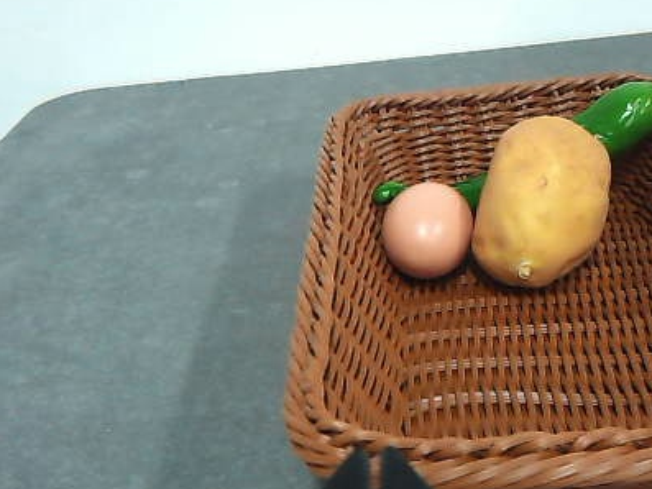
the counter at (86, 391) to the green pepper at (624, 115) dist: 29.7 centimeters.
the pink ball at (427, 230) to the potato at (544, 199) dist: 5.5 centimeters.
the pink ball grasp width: 4.2 centimeters.
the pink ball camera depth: 33.7 centimeters.
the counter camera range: 33.3 centimeters.
